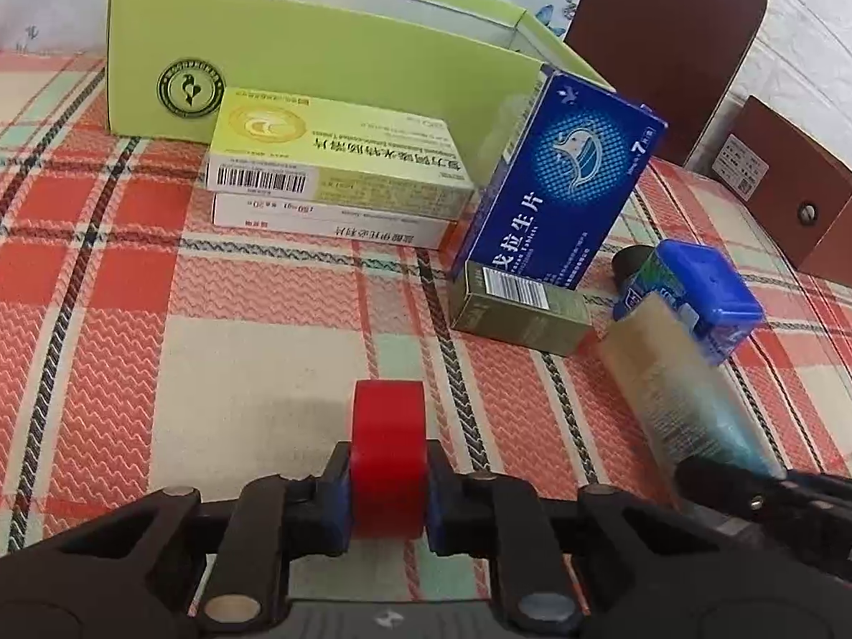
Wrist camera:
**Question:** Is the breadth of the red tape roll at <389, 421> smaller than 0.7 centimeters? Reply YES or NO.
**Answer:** NO.

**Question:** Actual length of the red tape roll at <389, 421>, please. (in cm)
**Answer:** 4.2

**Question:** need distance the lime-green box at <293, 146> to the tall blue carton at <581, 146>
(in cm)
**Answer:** 12.2

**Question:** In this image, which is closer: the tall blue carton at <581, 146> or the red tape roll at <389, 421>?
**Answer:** red tape roll

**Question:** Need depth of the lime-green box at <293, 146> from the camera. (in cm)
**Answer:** 22.0

